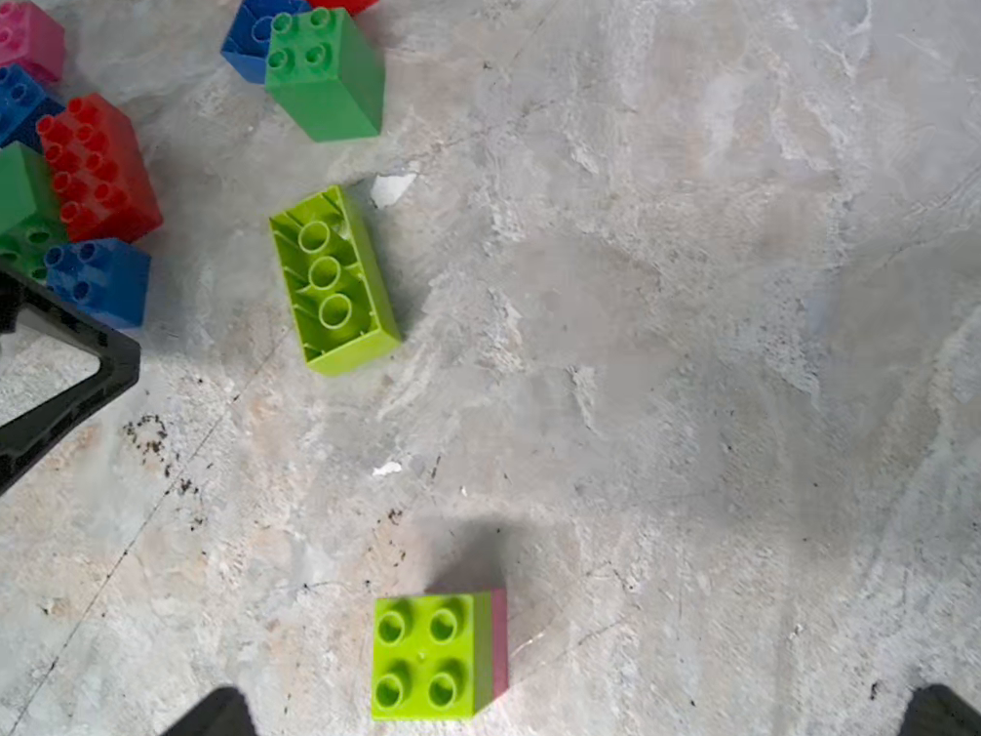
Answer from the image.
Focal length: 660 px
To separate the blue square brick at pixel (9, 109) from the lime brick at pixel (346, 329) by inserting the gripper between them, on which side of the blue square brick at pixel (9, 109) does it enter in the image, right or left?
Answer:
right
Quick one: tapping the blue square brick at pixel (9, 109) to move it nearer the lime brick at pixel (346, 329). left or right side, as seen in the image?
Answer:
left
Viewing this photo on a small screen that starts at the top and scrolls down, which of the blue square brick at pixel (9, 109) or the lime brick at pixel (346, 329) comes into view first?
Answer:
the blue square brick
